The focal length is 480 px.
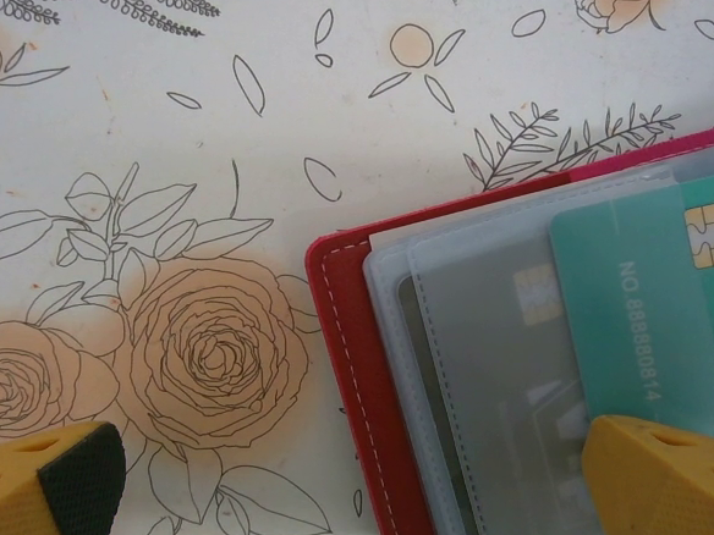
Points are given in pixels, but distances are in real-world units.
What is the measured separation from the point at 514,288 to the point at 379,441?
1.56 inches

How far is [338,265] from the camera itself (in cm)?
9.3

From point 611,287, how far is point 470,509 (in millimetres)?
51

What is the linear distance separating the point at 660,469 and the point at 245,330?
0.076 meters

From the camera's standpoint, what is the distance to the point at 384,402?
0.095 metres

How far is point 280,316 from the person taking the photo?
0.331 ft

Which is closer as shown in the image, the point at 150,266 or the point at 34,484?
the point at 34,484

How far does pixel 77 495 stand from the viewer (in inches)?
3.12

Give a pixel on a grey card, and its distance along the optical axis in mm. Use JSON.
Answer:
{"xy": [506, 338], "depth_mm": 91}

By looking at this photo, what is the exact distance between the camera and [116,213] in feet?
0.320

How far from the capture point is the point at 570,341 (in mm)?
92

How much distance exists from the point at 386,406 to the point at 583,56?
0.085m

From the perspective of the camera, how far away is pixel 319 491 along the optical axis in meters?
0.103

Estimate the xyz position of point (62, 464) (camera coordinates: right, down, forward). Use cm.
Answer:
(-4.7, 3.2, 7.5)

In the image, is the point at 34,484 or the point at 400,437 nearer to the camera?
the point at 34,484

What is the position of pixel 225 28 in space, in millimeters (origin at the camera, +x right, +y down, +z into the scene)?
(-27, -50, 98)

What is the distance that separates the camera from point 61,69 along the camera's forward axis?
9.6cm

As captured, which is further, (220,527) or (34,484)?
(220,527)
